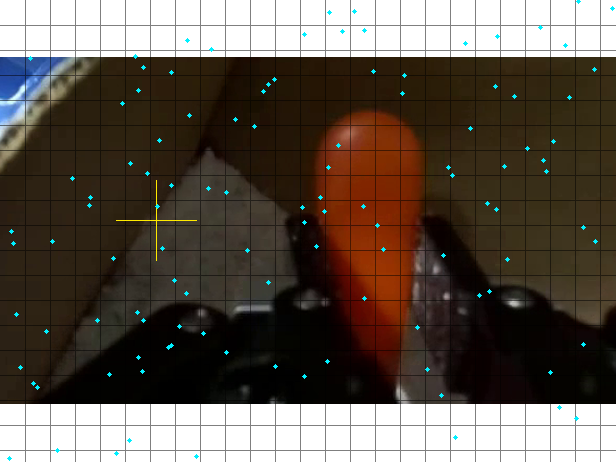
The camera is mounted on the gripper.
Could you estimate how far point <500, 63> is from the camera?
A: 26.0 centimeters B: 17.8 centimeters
B
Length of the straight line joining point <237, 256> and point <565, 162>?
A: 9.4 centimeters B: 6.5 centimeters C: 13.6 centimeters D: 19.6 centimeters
A
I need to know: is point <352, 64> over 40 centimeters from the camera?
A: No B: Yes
A
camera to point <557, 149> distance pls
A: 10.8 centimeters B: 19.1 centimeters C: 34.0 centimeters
B
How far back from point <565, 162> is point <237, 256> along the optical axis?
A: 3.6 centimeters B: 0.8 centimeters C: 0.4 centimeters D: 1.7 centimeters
A
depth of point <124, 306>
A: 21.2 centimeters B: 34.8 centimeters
A
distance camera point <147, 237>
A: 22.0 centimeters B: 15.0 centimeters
A
